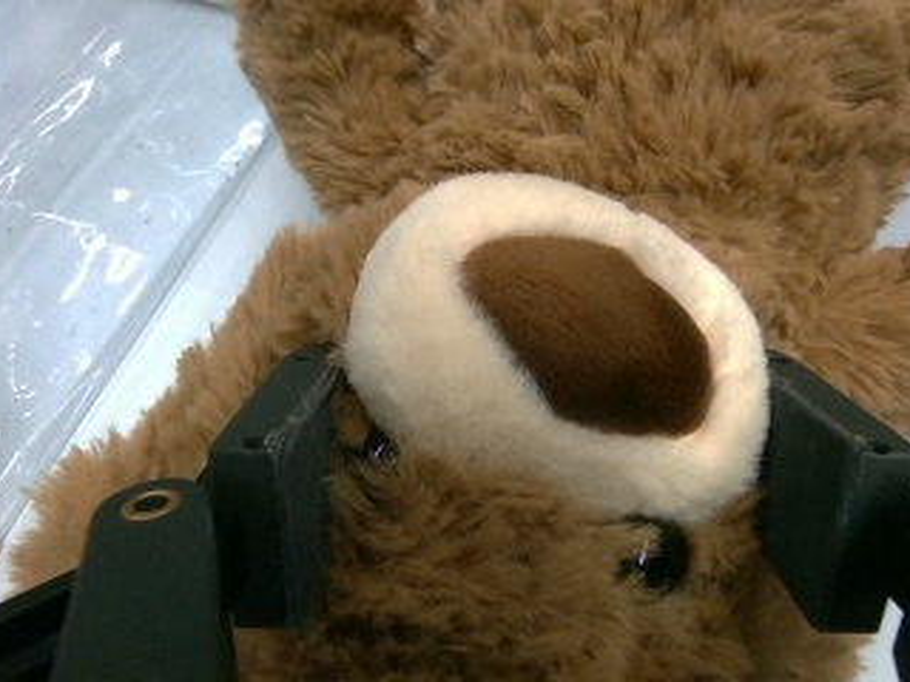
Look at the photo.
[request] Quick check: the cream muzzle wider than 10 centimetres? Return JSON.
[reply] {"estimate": false}
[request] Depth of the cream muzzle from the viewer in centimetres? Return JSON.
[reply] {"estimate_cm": 8.5}
